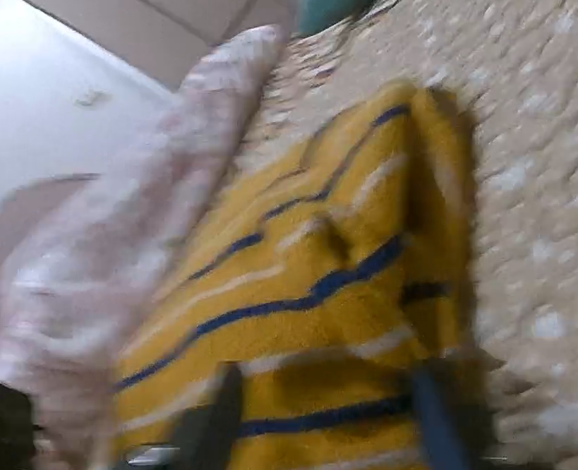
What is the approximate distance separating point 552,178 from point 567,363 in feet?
0.222

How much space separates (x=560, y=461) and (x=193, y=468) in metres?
0.083

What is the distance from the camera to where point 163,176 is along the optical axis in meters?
0.837

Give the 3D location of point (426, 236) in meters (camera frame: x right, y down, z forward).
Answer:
(0.050, 0.000, 0.152)

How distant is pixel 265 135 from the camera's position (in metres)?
0.740

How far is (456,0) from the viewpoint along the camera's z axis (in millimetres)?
307

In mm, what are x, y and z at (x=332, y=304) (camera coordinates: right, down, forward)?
(14, 22, 135)

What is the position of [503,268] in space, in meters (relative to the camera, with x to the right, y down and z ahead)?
(0.069, 0.011, 0.127)

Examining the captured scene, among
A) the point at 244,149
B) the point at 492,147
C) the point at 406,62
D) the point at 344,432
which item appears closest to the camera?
the point at 344,432

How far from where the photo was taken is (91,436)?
695 millimetres

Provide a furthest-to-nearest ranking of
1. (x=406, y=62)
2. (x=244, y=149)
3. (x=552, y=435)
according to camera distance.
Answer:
(x=244, y=149) > (x=406, y=62) > (x=552, y=435)

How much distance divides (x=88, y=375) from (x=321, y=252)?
741 millimetres

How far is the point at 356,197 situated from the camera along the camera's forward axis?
162 mm

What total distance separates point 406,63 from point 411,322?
26.1cm

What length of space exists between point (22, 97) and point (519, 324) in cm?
239.5

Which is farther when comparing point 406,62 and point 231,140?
point 231,140

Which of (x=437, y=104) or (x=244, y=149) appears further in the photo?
(x=244, y=149)

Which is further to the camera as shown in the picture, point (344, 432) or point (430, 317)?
point (430, 317)

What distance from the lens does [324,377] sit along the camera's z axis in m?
0.124

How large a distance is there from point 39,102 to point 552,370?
7.803 feet

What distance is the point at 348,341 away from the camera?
0.127m

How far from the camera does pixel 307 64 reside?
81.7cm

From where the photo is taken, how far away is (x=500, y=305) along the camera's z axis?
12.0 cm
